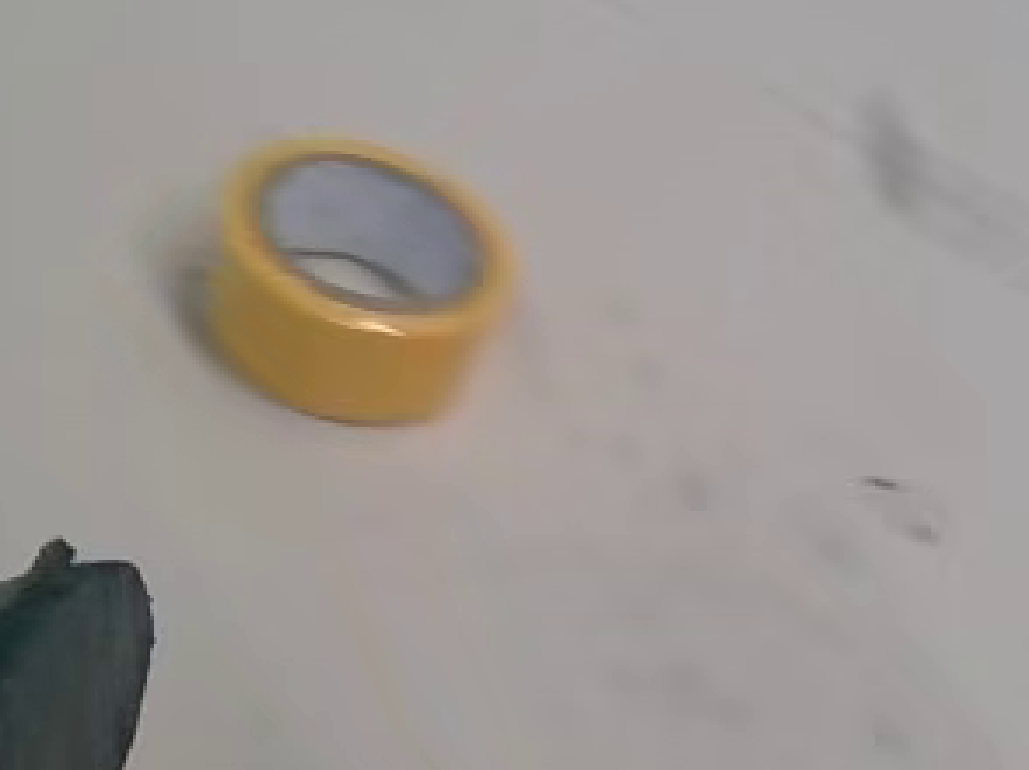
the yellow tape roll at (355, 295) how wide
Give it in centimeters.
around 3.9 cm

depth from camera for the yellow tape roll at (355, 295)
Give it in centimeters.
around 19.6 cm

